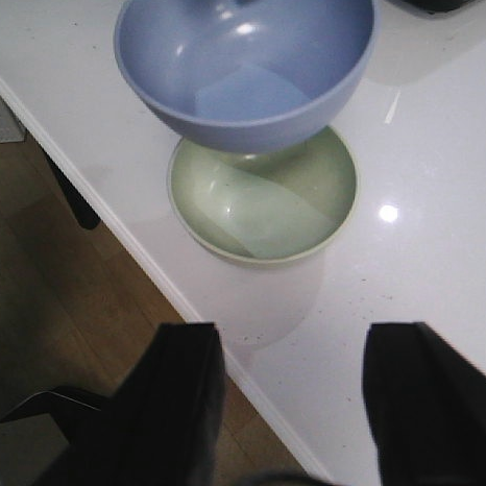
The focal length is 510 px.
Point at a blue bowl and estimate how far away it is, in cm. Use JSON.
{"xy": [248, 71], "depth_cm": 33.3}
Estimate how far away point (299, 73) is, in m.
0.323
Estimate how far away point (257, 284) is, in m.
0.379
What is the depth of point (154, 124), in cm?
44.4
